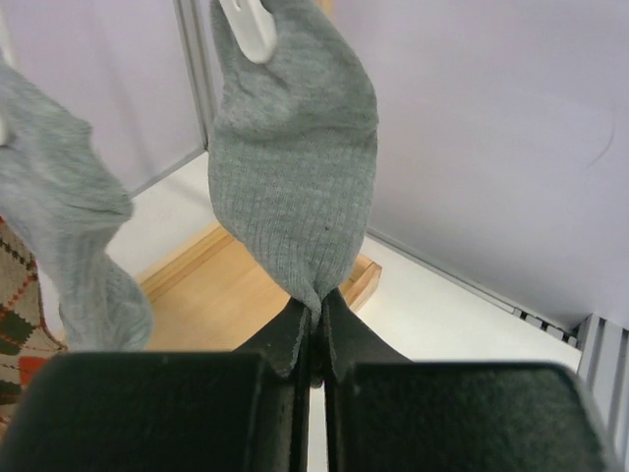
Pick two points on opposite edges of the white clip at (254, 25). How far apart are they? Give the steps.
Actual span ≈ 1.2 cm
Opposite edges: (234, 34), (272, 19)
Span in the image = √((272 - 234)² + (34 - 19)²) = 41 px
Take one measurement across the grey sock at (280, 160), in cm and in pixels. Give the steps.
Actual span ≈ 5.3 cm
Opposite edges: (210, 159), (374, 162)
Span in the image = √((374 - 210)² + (162 - 159)²) = 164 px
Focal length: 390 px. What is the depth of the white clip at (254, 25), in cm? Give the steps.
Distance = focal length · actual span / span in the image = 390 · 1.2 / 41 = 11.4 cm
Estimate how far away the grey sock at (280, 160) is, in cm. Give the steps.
Distance = focal length · actual span / span in the image = 390 · 5.3 / 164 = 12.6 cm
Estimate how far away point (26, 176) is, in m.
0.10
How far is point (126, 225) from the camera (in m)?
0.62
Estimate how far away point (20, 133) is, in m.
0.10
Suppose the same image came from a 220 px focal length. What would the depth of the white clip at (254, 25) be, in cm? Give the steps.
Distance = focal length · actual span / span in the image = 220 · 1.2 / 41 = 6.4 cm
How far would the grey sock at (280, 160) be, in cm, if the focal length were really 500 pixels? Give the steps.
Distance = focal length · actual span / span in the image = 500 · 5.3 / 164 = 16.2 cm
